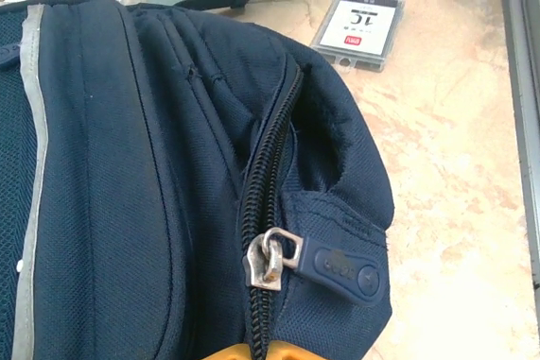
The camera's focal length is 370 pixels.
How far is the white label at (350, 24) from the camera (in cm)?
29.1
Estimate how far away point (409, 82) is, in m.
0.26
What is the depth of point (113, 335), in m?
0.10
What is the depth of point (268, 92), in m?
0.12
